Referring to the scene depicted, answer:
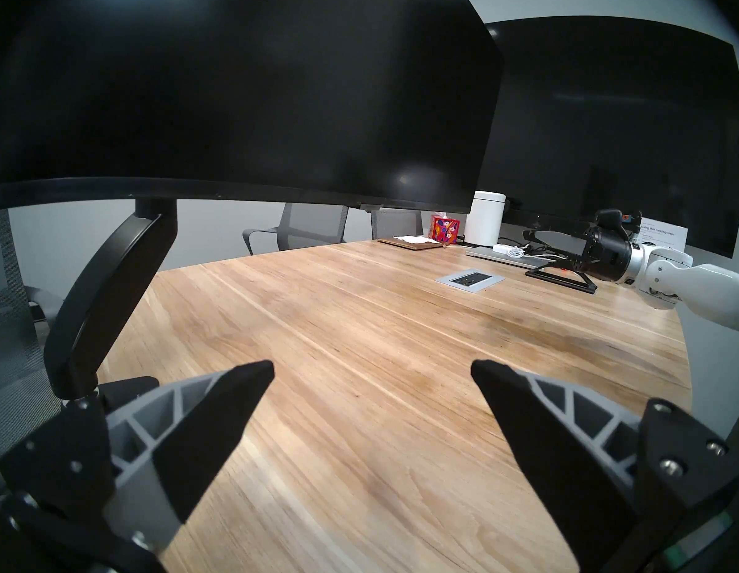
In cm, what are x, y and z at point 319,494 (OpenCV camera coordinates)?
(-4.2, 17.1, 23.2)

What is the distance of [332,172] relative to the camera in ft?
1.064

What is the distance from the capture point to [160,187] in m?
0.200

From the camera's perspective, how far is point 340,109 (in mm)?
301

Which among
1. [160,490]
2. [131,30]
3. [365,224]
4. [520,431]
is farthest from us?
[365,224]

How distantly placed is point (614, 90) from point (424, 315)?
137.3 cm

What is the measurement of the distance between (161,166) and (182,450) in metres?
0.209

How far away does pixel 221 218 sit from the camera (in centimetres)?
244.4

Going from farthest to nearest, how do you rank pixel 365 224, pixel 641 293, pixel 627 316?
pixel 365 224 → pixel 627 316 → pixel 641 293

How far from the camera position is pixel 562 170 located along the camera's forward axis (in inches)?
49.82

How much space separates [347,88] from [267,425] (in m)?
0.360

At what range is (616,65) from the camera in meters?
0.995

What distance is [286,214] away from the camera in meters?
1.853

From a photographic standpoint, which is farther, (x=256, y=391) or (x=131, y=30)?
(x=131, y=30)

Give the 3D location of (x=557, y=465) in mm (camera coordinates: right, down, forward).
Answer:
(45, 43, 64)

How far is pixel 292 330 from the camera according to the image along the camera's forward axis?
0.489m

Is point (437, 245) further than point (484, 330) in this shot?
Yes

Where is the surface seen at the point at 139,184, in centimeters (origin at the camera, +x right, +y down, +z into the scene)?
(-16.0, -7.1, 18.8)

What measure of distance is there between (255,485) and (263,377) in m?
0.198

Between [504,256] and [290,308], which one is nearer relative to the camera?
[290,308]

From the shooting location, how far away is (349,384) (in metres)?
0.374

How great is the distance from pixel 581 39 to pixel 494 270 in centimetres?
119.0

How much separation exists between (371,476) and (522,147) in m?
1.582
